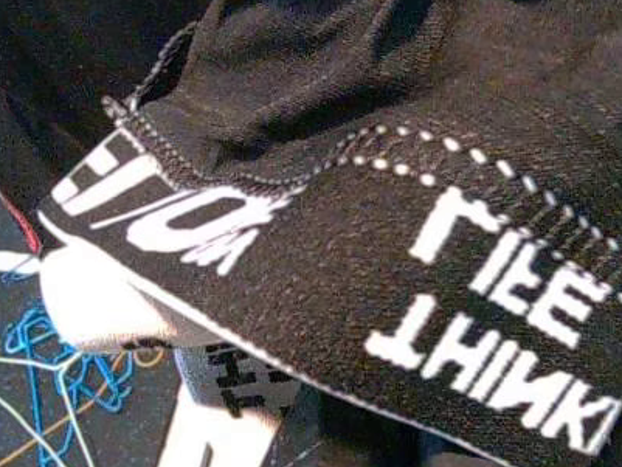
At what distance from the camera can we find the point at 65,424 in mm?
926

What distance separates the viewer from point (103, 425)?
0.91 metres

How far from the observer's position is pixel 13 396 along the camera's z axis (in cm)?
96.8

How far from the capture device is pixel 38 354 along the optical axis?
99.8 centimetres

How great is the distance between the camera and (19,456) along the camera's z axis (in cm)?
91.4

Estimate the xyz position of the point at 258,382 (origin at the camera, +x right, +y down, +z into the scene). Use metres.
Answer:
(-0.007, 0.021, 0.088)

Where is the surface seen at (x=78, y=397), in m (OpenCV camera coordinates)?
(-0.353, 0.250, 0.944)

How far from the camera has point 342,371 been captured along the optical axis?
0.06 metres

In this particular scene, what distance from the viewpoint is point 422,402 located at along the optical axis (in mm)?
63

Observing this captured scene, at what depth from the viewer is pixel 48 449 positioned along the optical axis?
91.2cm

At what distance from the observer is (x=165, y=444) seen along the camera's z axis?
0.88 m

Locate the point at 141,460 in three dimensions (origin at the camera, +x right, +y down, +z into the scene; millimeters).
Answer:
(-239, 321, 876)
